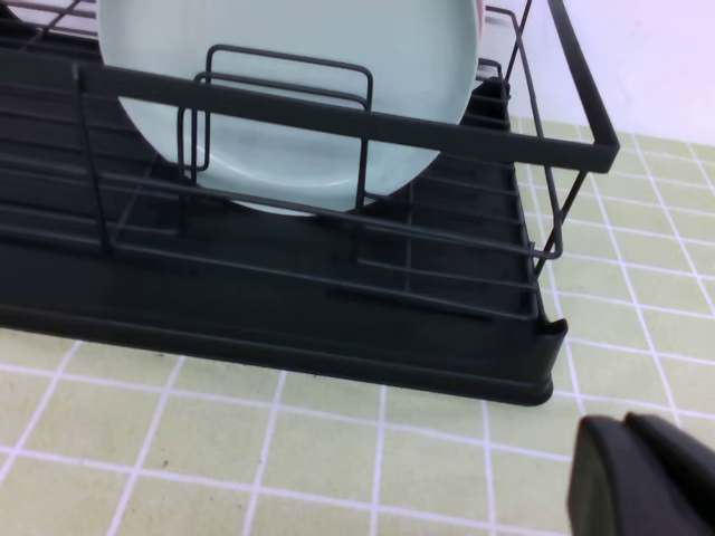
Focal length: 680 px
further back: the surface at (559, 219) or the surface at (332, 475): surface at (559, 219)
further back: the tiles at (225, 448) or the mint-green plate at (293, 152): mint-green plate
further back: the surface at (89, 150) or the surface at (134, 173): surface at (134, 173)
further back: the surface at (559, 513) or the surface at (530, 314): surface at (530, 314)
